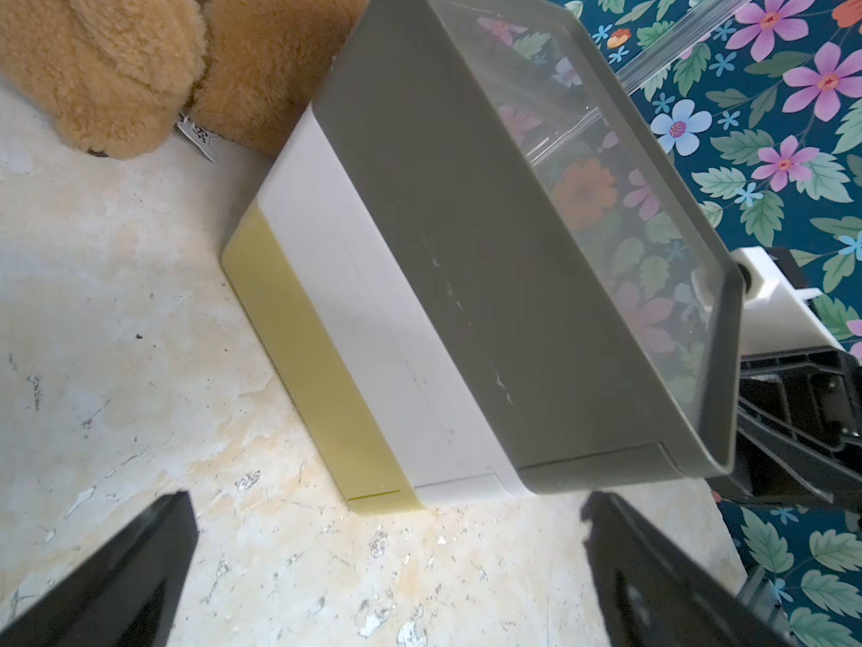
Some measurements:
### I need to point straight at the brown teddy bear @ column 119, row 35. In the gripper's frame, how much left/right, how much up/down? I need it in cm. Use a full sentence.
Move the gripper 13.6 centimetres to the left and 9.6 centimetres up.

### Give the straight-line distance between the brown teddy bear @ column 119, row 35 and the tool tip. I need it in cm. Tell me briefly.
approx 23.7 centimetres

